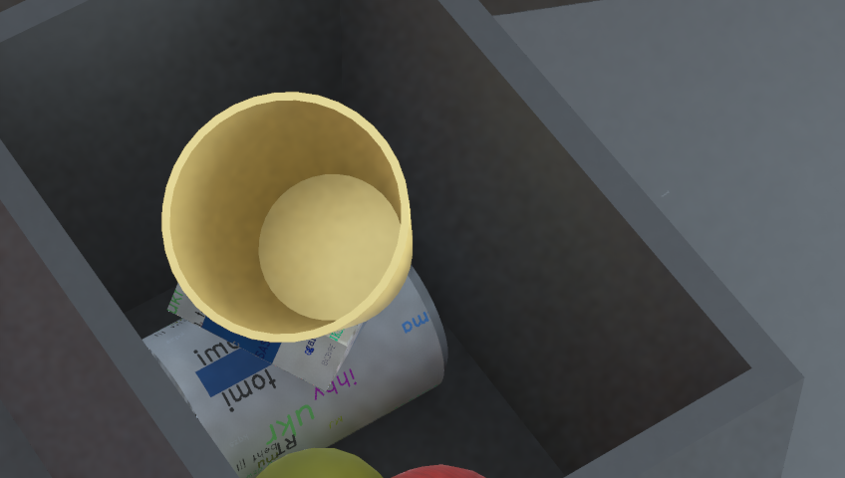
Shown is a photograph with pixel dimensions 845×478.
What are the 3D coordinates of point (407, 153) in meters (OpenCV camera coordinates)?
(-0.007, -0.037, 1.143)

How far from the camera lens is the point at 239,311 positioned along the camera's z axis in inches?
38.46

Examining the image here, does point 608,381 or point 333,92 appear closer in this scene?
point 608,381

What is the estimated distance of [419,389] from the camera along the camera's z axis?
3.737 ft

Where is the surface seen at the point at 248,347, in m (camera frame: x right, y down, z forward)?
(-0.069, 0.043, 1.052)

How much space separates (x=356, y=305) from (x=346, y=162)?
0.183 ft

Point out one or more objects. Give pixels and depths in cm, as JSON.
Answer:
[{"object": "cup", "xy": [288, 218], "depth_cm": 103.9}]

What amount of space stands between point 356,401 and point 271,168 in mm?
141

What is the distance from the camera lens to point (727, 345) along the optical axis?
94.4cm

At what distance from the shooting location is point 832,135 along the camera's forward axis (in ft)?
4.165

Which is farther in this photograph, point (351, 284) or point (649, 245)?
point (351, 284)

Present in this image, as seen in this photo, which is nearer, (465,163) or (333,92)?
(465,163)

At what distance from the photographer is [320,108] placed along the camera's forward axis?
37.78 inches

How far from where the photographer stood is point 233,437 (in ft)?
3.583

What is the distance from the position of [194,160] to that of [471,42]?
0.408ft

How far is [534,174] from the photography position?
1028mm

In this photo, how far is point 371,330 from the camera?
111.2 centimetres
